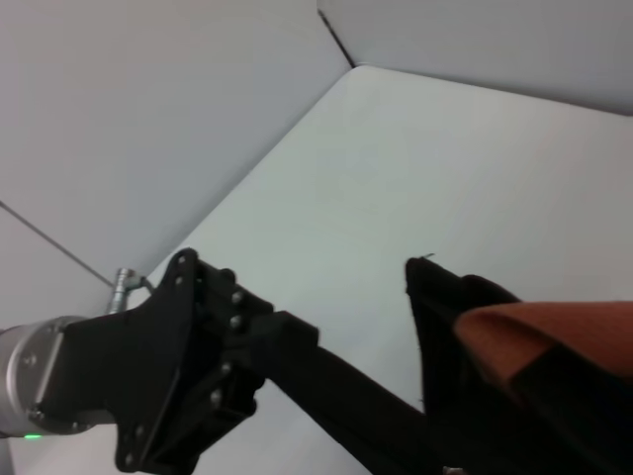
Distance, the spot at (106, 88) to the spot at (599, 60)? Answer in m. It comes to 0.479m.
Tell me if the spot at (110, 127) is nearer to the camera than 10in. No.
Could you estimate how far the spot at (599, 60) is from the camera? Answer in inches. Roughly 18.3in.
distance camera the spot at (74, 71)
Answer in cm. Depth: 62.1cm.
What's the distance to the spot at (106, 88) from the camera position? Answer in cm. Depth: 64.3cm.
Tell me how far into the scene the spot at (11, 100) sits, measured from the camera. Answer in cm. The depth is 59.9cm.
